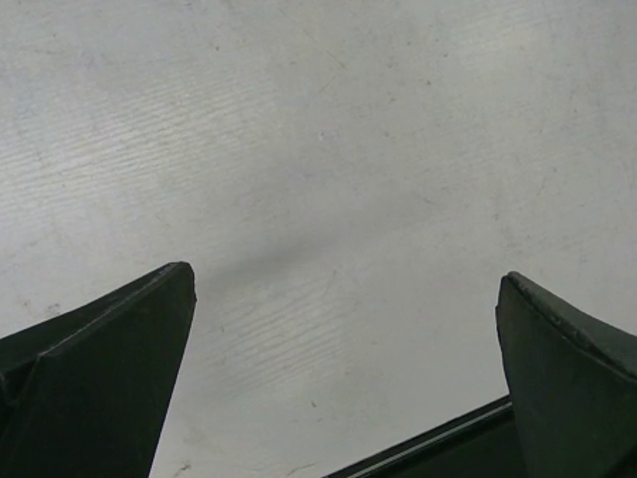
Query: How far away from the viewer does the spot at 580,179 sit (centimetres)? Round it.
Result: 33 centimetres
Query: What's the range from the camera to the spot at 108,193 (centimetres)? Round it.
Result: 29 centimetres
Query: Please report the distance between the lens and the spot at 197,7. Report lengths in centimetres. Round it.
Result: 29 centimetres
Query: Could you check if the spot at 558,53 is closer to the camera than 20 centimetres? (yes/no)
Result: no
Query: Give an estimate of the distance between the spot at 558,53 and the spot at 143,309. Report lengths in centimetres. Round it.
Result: 30 centimetres
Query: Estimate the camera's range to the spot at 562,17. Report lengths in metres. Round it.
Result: 0.33 metres
